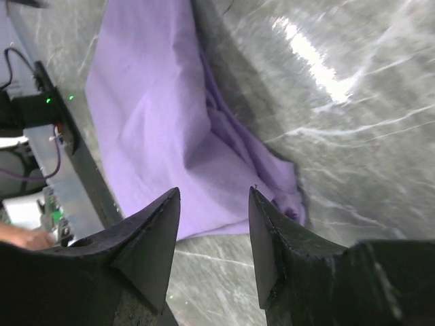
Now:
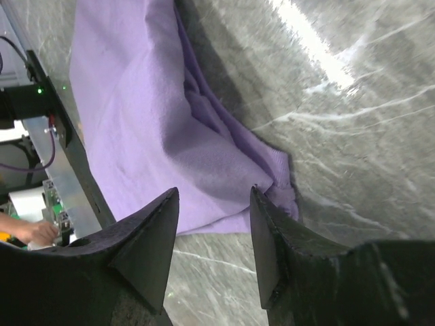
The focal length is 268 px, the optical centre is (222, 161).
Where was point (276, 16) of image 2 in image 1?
[289, 47]
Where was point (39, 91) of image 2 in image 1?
[48, 100]
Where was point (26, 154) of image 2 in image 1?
[22, 161]
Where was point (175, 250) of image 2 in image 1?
[185, 252]
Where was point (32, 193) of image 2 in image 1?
[28, 200]
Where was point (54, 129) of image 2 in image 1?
[61, 137]
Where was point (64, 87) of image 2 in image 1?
[71, 97]
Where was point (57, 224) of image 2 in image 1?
[55, 231]
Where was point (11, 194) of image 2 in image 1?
[5, 201]
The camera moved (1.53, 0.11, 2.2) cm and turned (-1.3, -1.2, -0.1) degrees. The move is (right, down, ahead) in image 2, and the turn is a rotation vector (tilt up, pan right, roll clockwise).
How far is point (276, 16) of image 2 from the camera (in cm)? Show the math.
Match in image 1: (289, 47)
Lens distortion: small
Corrected for the turn = (289, 47) rotated by (1.3, 1.2, 0.1) degrees = (296, 39)
Disparity in y = 39 - 16 = 23 px
Pixels from centre = 39 - 161 = -122 px
Depth = (focal length · move down - pixels from centre · move ahead) / disparity = (268 · 0.11 - (-122) · 2.2) / 23 = (29.48 - (-268.4)) / 23 = 297.88 / 23 = 13.0 cm
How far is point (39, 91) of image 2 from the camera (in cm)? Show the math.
Match in image 1: (48, 100)
Lens distortion: small
Corrected for the turn = (48, 100) rotated by (1.3, 1.2, 0.1) degrees = (55, 94)
Disparity in x = 55 - 39 = 16 px
Pixels from centre = 55 - 222 = -167 px
Depth = (focal length · move right - pixels from centre · move ahead) / disparity = (268 · 1.53 - (-167) · 2.2) / 16 = (410.04 - (-367.4)) / 16 = 777.44 / 16 = 48.6 cm
